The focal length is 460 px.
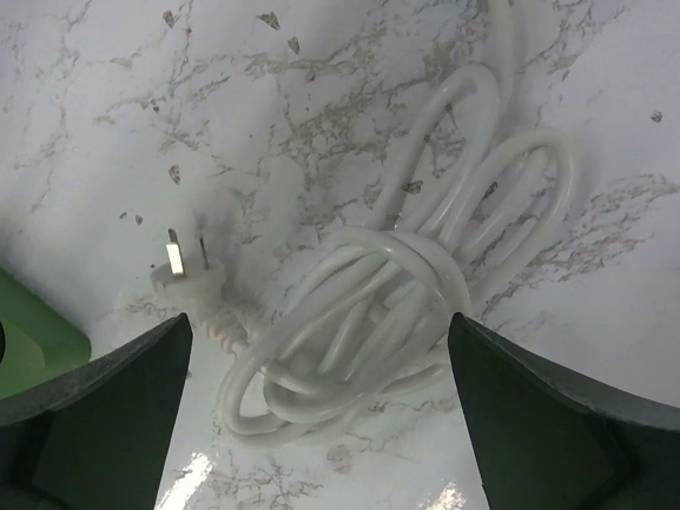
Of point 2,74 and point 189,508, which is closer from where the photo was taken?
point 189,508

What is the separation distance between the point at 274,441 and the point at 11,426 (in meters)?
0.152

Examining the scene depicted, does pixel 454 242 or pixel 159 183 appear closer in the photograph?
pixel 454 242

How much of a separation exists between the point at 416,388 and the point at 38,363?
0.639ft

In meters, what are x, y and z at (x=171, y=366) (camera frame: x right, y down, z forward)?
(-0.048, 0.032, 0.130)

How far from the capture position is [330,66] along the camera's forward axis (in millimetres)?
216

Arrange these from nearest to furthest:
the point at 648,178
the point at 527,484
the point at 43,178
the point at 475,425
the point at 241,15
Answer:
the point at 527,484
the point at 475,425
the point at 648,178
the point at 241,15
the point at 43,178

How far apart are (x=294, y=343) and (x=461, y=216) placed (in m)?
0.089

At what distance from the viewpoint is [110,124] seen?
259 mm

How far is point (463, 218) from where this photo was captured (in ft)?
0.626

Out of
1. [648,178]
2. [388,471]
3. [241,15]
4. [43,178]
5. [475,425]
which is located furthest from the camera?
[43,178]

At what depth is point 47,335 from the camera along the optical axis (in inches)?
9.58

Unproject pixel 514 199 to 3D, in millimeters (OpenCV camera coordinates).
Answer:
(70, -22, 189)

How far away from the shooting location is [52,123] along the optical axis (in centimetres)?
27.4

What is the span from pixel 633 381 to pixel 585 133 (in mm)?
96

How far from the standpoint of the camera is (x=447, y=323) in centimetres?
18.6

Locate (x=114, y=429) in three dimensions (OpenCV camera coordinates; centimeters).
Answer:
(-4.8, 3.7, 9.4)

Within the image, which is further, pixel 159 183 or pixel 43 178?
pixel 43 178

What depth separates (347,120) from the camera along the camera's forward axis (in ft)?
0.699

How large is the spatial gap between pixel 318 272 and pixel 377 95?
8.4 cm

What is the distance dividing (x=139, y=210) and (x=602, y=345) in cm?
23.1

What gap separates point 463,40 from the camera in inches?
7.77

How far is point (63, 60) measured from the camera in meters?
0.273
